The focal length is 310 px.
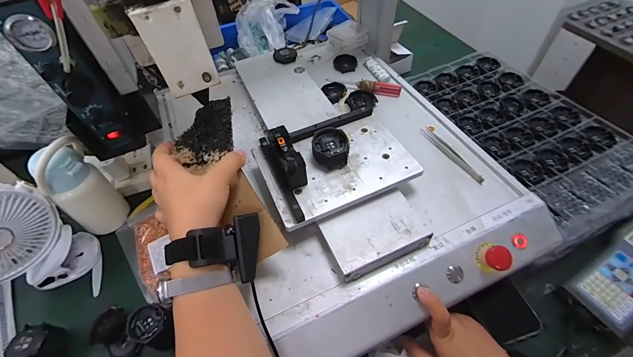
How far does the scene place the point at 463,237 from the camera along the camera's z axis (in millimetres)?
386

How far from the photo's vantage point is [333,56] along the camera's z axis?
2.133 feet

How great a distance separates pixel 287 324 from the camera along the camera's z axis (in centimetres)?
33.3

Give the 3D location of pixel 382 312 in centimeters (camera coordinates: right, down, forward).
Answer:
(7.5, 15.4, 35.0)

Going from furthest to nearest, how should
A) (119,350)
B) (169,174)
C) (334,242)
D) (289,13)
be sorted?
(289,13) > (119,350) > (334,242) > (169,174)

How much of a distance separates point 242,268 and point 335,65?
46.5 cm

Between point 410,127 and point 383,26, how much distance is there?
0.767 ft

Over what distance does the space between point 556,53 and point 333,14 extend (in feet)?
2.774

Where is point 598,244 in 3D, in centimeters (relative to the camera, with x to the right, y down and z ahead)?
(45.1, 10.6, 48.9)

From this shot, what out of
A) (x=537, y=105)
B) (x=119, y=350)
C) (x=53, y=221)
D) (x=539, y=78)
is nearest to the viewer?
(x=119, y=350)

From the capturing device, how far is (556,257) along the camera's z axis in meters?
0.473

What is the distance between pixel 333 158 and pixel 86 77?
0.370 metres

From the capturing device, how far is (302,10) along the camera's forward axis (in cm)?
92.2

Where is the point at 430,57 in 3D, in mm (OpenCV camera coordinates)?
(356, -378, 951)

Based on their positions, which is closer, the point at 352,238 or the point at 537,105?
the point at 352,238

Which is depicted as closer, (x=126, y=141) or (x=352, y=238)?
(x=352, y=238)

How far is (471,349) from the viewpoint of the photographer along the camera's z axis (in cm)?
34.9

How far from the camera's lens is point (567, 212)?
0.475m

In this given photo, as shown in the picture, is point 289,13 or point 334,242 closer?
point 334,242

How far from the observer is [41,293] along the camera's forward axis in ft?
1.709

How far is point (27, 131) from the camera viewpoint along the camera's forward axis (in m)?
0.509

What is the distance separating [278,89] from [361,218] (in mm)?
305

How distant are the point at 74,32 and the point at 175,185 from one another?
0.290 meters
